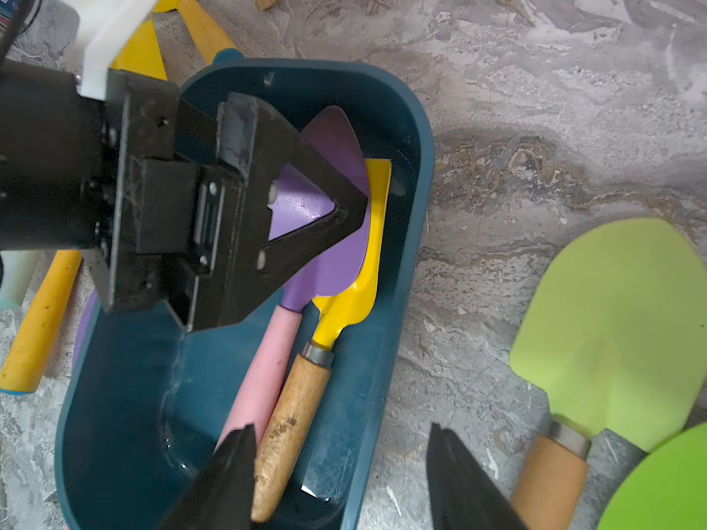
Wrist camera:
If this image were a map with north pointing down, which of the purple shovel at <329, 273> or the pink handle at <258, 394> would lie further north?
The pink handle
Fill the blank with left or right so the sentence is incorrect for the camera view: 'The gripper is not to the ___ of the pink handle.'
Right
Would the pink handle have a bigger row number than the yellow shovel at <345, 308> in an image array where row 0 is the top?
Yes
